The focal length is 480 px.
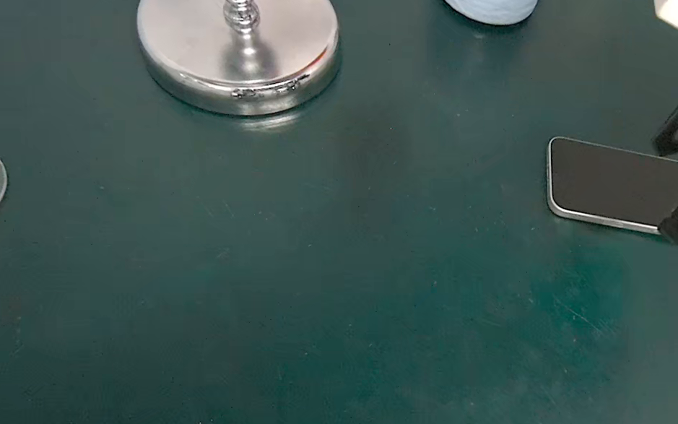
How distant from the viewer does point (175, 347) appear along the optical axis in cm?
29.5

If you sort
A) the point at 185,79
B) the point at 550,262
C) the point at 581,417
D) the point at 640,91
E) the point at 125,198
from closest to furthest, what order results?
the point at 581,417, the point at 550,262, the point at 125,198, the point at 185,79, the point at 640,91

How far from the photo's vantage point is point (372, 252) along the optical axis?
1.066 feet

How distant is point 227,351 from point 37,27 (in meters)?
0.280

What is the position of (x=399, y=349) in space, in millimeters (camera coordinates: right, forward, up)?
(38, 290, -78)

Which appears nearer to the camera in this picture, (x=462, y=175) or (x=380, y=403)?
(x=380, y=403)

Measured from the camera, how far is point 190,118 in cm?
38.2

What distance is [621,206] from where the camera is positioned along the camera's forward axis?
0.339 m

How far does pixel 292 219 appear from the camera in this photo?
33.8 centimetres

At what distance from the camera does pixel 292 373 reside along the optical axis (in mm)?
285

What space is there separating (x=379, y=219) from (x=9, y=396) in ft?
0.704

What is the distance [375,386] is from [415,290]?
6.3 centimetres

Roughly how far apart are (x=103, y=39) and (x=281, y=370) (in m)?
0.279

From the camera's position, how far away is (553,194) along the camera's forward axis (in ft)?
1.132

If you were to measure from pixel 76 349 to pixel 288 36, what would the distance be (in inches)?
9.47

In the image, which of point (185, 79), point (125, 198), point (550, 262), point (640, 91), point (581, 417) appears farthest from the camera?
point (640, 91)

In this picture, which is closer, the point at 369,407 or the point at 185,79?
the point at 369,407

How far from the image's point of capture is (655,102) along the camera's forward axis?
405mm

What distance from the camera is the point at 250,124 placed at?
1.248 ft

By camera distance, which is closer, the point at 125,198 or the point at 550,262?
the point at 550,262

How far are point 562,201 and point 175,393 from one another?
0.911ft

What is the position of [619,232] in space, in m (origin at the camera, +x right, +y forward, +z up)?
(0.211, 0.331, -0.014)

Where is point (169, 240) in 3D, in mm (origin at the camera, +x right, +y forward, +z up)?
(-99, 331, -18)
